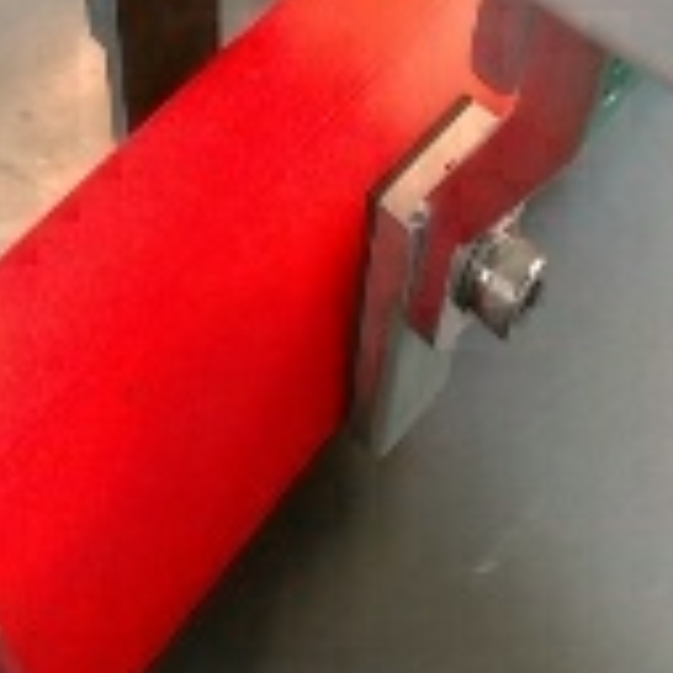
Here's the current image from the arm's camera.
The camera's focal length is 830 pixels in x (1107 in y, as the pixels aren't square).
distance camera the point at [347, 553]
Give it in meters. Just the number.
0.145
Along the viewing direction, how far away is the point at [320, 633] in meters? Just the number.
0.137
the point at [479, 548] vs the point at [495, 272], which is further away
point at [479, 548]
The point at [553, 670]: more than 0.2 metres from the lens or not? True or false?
False
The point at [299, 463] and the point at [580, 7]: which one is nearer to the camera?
point at [580, 7]
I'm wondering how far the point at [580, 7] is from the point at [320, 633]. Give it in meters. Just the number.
0.090
